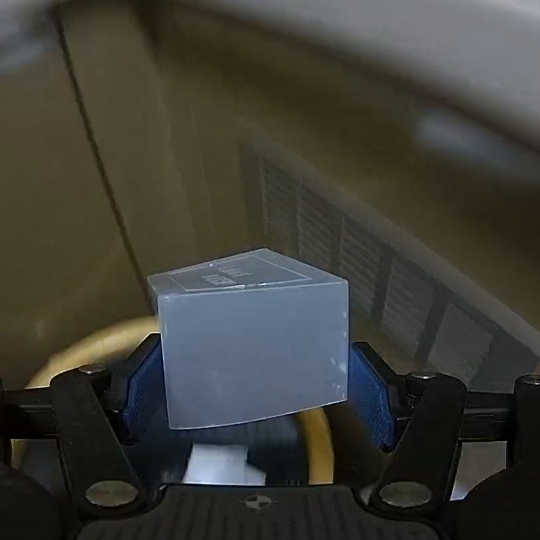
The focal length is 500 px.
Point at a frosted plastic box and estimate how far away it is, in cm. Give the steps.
Position in the image: (255, 329)
Endpoints: (162, 348), (348, 322)
Span in pixels = sqrt((348 - 162)^2 + (348 - 322)^2) = 188 px
Real span: about 4.8 cm
Distance = focal length * real span / span in pixels = 500 * 4.8 / 188 = 12.8 cm
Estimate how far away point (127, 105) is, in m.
0.385
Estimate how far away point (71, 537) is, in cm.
4.8
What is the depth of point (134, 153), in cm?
41.3
